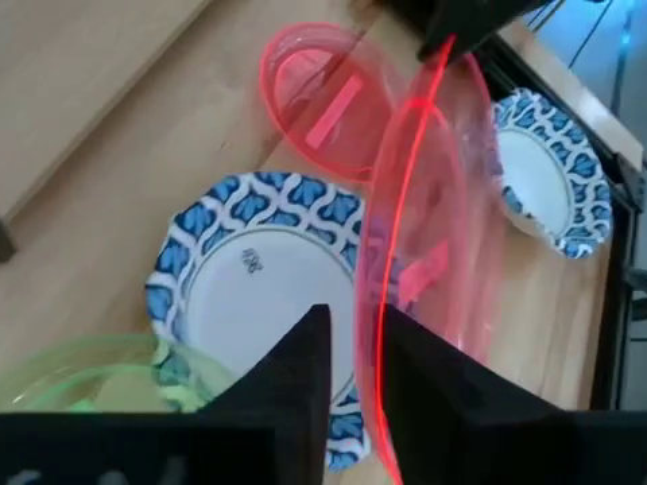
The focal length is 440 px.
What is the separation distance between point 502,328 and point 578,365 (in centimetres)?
10.8

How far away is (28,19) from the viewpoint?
239 mm

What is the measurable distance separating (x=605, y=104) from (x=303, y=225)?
9.513ft

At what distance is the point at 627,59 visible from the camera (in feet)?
9.497

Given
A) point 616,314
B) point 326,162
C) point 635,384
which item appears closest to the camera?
point 326,162

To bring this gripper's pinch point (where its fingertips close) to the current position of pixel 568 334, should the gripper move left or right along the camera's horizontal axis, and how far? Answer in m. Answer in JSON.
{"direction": "right", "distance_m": 0.239}

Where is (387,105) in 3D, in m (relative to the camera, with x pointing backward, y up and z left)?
(-0.418, 0.130, -0.061)

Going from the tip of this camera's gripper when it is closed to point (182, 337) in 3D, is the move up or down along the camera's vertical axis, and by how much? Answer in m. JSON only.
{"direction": "down", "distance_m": 0.035}

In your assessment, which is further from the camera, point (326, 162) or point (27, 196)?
point (326, 162)

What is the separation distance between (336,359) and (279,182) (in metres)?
0.127

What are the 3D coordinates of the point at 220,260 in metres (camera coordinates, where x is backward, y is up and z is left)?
(-0.289, -0.012, 0.069)

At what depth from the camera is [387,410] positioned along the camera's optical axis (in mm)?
92

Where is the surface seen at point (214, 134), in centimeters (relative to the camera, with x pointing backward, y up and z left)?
(-32.1, 8.0, 8.0)

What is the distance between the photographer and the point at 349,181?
14.47 inches

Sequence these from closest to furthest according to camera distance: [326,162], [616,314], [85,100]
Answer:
1. [85,100]
2. [326,162]
3. [616,314]

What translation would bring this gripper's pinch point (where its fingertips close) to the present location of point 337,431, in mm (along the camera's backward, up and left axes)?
(-152, -95, 0)

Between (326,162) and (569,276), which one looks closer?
(326,162)

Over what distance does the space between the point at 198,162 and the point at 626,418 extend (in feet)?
0.993

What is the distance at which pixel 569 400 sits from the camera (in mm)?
415

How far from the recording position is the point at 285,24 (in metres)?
0.390

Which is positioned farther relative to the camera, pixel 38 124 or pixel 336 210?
pixel 336 210

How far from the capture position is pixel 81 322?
0.792 ft

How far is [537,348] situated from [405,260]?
1.174ft

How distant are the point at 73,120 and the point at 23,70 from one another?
0.118 feet

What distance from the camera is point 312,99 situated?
14.75 inches

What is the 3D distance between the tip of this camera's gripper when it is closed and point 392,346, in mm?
23

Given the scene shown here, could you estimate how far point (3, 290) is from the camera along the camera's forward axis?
0.749 ft
